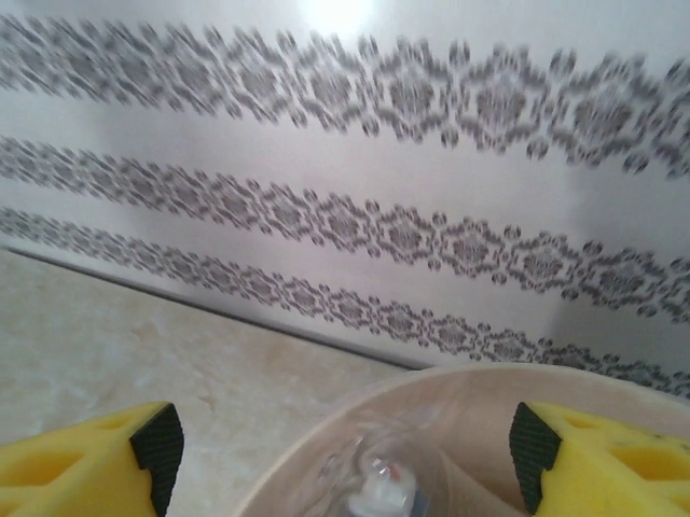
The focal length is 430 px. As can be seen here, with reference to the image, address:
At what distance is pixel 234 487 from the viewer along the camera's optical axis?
1.444 ft

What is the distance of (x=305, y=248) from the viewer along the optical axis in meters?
0.449

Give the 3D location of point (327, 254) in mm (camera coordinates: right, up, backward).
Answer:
(-19, 9, -444)

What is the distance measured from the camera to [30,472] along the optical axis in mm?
70

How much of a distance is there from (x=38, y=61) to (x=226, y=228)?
9.04 inches

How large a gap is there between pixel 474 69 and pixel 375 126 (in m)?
0.081

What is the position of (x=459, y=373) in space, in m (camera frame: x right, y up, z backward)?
(0.062, -0.060, -0.230)

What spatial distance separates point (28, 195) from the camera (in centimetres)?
57.7

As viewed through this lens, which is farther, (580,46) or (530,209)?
(530,209)

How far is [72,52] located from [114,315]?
0.365 metres

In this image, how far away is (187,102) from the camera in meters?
0.364

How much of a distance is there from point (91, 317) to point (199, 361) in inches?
7.74

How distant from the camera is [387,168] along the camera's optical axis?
0.341 m

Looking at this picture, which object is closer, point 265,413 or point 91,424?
point 91,424

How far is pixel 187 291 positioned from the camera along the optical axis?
604 millimetres

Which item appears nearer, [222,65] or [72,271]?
[222,65]

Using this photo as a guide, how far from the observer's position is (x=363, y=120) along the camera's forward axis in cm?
31.6

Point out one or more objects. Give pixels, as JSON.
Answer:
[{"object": "white cap", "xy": [377, 490]}]
